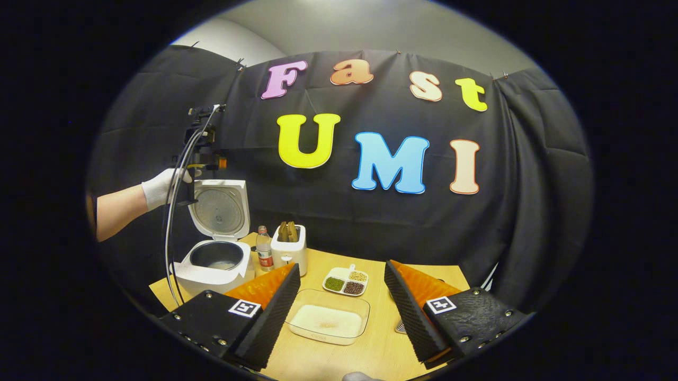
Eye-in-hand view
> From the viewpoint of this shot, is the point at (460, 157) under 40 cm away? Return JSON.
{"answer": false}
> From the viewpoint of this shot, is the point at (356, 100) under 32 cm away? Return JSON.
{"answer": false}
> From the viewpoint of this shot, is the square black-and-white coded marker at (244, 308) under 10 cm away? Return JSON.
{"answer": true}
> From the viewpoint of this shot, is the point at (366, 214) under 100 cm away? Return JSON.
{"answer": true}
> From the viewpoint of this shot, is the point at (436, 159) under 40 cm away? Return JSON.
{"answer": false}
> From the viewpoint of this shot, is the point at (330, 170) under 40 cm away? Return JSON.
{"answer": false}
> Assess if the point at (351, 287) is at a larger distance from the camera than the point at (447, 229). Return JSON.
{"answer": false}
